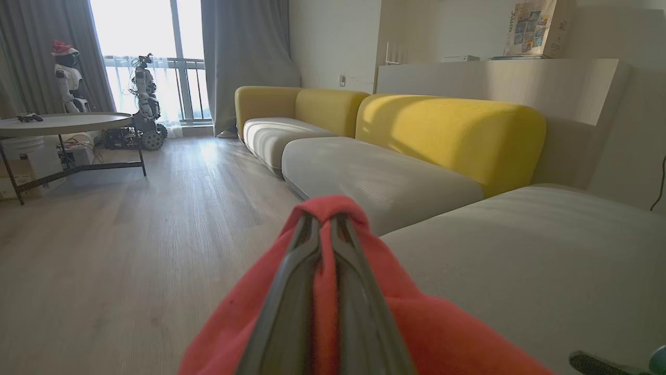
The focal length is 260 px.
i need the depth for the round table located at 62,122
~155 cm

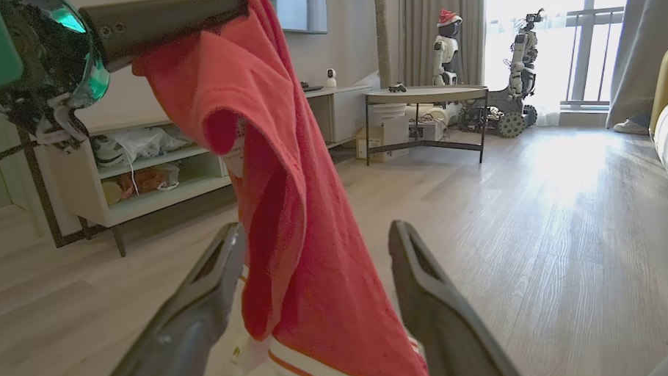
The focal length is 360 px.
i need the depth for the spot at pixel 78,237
~150 cm

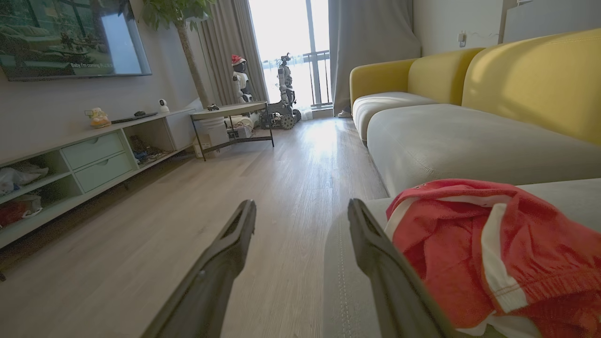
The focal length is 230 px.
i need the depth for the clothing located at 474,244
~21 cm

